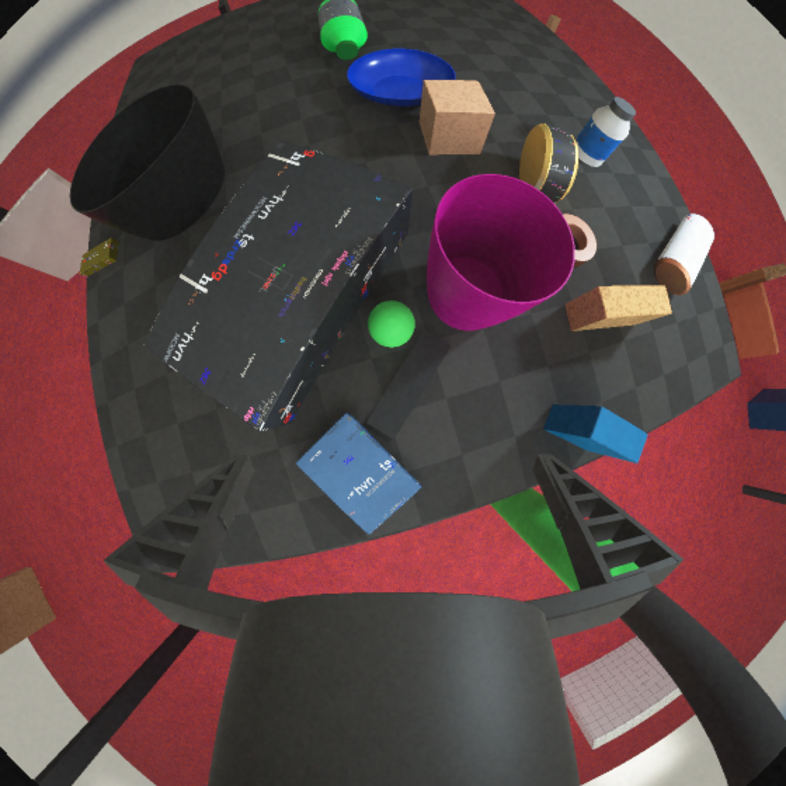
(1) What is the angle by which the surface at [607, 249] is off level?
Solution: 0 deg
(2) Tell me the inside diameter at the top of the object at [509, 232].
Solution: 0.089 m
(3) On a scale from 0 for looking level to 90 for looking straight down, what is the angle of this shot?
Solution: 89 deg
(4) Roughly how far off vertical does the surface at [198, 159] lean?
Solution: 7 deg
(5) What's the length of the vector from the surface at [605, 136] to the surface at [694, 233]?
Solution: 0.161 m
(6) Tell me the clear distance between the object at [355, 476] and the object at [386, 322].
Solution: 0.065 m
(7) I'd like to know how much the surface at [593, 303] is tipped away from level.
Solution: 90 deg
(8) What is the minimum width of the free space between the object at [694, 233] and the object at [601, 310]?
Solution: 0.061 m
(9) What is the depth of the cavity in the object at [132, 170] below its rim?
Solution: 0.111 m
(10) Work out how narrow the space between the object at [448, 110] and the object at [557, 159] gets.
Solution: 0.045 m
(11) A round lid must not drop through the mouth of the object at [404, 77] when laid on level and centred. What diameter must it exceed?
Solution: 0.131 m
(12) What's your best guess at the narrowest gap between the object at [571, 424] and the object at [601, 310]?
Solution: 0.077 m
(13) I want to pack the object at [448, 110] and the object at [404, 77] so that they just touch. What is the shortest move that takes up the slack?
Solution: 0.007 m
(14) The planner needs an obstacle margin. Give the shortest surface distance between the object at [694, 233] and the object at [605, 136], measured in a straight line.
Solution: 0.130 m
